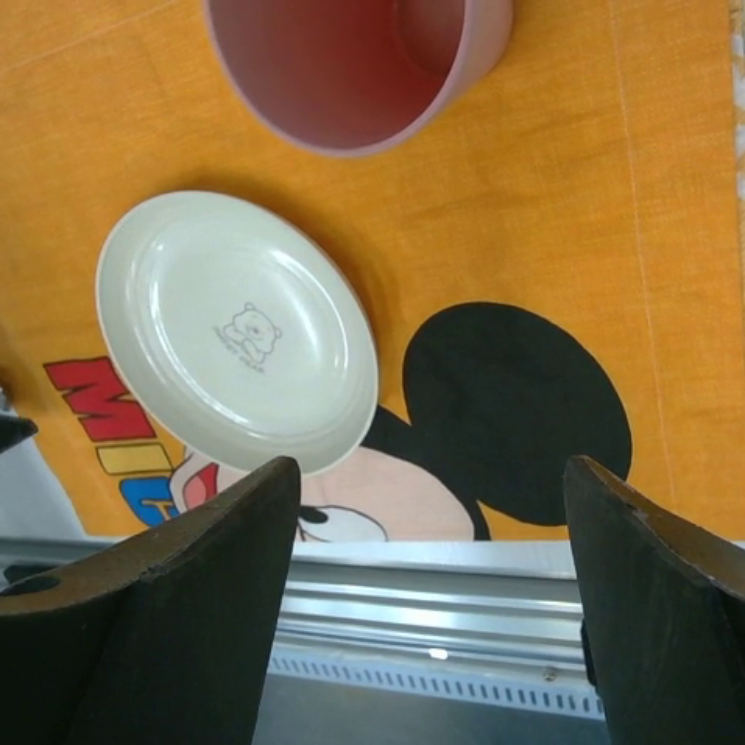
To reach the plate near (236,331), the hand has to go left.
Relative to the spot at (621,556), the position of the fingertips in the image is higher.
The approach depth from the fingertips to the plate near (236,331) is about 20.4 centimeters.
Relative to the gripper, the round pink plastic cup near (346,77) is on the left.
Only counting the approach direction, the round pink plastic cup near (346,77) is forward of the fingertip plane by 16.7 centimeters.
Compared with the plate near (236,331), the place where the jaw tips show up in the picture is lower.
